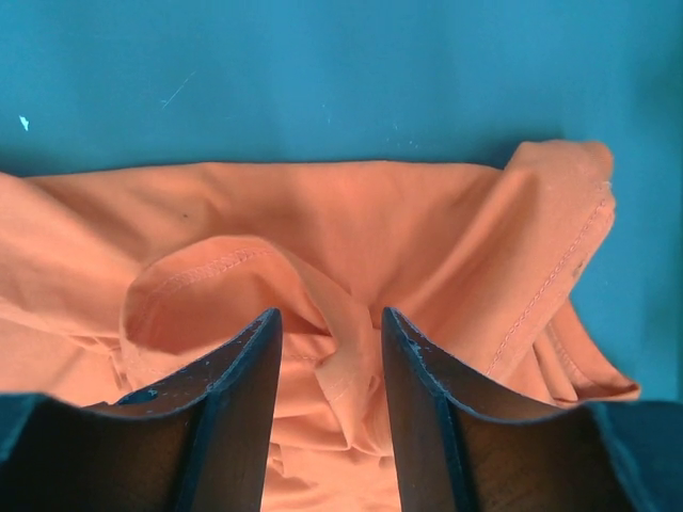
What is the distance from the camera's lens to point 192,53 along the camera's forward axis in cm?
19.0

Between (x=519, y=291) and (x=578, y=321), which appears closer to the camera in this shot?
(x=519, y=291)

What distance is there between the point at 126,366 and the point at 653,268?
0.912ft

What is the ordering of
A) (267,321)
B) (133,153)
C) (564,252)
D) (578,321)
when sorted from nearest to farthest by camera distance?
(267,321)
(564,252)
(133,153)
(578,321)

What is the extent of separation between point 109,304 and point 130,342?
0.151 feet

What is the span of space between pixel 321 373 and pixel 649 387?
0.219 metres

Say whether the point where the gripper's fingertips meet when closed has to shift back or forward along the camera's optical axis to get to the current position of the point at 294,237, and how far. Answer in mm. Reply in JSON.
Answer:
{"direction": "forward", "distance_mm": 61}

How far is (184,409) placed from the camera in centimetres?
6.3

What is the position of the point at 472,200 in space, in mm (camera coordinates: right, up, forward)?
(64, 29, 204)

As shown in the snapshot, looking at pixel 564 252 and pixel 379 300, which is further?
pixel 379 300

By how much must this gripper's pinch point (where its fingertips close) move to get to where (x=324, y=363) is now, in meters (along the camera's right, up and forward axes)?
(-0.003, -0.021, 0.016)

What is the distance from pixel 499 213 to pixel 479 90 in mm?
64

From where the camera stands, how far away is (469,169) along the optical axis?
20.3 cm

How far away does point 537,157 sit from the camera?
185 mm

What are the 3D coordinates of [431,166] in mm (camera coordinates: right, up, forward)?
(44, 45, 204)

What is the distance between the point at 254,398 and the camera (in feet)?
0.304

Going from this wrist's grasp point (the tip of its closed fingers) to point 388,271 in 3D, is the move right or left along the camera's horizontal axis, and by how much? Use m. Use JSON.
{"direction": "right", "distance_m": 0.028}

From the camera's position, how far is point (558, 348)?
0.239m

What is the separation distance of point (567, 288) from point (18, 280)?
0.832 ft

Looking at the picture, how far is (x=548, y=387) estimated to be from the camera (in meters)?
0.233

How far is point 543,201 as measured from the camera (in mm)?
177

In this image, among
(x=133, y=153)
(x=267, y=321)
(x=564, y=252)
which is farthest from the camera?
(x=133, y=153)

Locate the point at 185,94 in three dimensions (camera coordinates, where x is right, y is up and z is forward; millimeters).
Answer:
(-73, 77, 194)

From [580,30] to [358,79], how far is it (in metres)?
0.111

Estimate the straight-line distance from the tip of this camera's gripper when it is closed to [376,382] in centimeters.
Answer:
6.9

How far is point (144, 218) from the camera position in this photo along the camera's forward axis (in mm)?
195

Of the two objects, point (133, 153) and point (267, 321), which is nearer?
point (267, 321)
